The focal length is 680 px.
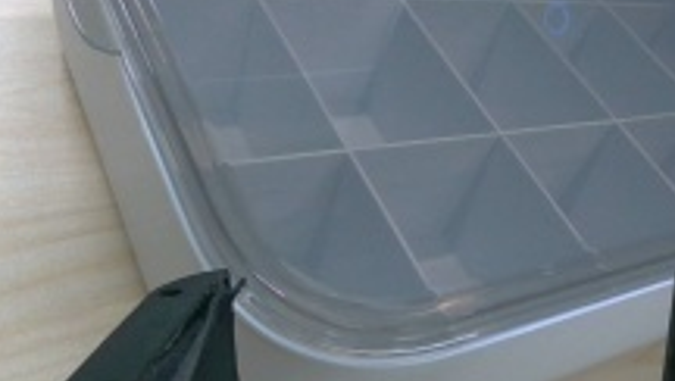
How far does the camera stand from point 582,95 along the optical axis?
10.79 inches

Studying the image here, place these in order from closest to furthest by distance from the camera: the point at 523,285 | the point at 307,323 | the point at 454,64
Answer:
1. the point at 307,323
2. the point at 523,285
3. the point at 454,64

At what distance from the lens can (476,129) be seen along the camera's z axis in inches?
9.41

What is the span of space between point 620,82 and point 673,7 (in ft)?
0.249

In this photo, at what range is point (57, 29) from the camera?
0.979 feet

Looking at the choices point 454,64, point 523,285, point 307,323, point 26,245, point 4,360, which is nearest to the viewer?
point 307,323

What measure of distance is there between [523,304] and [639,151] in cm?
13.9

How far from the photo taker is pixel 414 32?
0.867 ft

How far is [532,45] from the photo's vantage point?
0.287m

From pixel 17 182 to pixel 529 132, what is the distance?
0.179 m

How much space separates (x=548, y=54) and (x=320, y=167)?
0.135 meters

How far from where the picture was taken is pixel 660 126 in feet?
0.907

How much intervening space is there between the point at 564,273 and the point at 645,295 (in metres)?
0.033

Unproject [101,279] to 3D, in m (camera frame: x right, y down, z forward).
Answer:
(-0.075, 0.029, 0.224)

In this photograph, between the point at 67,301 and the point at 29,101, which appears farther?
the point at 29,101

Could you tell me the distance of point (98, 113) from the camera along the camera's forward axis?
0.238m

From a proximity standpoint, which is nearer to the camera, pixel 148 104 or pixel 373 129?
pixel 148 104

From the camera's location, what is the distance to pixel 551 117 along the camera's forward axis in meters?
0.258

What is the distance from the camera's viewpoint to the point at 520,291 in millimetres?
154

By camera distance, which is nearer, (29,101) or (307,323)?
(307,323)

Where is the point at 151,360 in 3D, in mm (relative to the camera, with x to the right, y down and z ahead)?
(-20, 18, 73)

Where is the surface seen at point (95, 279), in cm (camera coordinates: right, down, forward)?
(-7.7, 2.9, 22.3)

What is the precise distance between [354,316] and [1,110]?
18.3 centimetres
